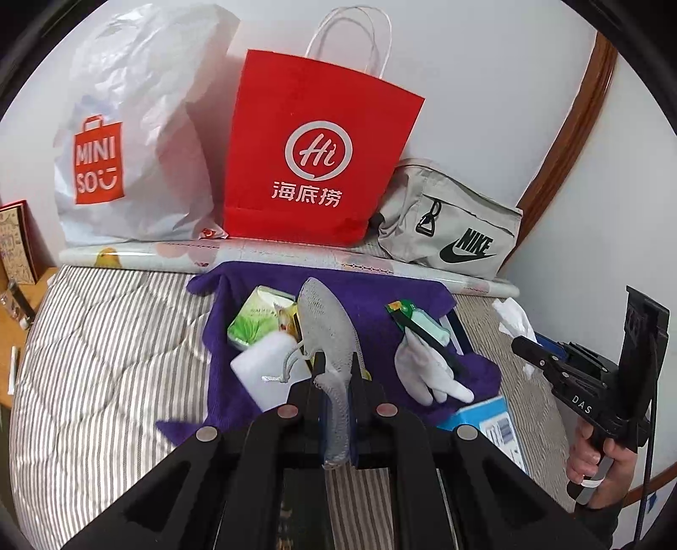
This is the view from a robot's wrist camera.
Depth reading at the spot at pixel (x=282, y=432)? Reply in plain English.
Looking through the camera, the spot at pixel (x=282, y=432) is about 6.8 cm away.
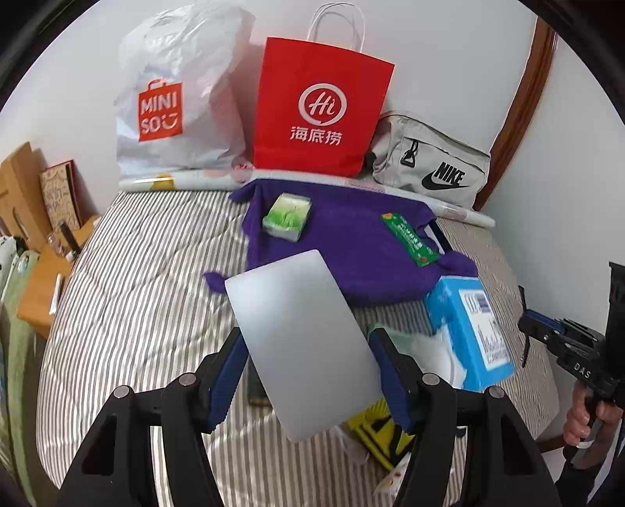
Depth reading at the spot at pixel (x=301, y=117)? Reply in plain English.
Looking through the camera, the spot at pixel (x=301, y=117) is about 36.6 cm away.
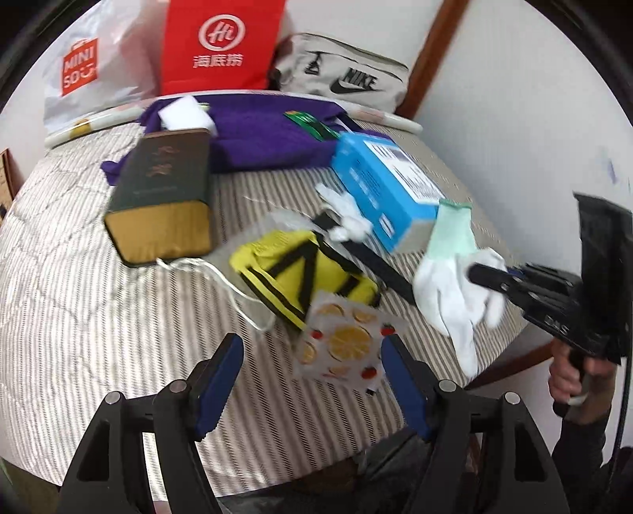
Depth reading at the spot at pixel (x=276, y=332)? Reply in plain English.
Looking through the camera, the spot at pixel (x=276, y=332) is about 17.0 cm away.
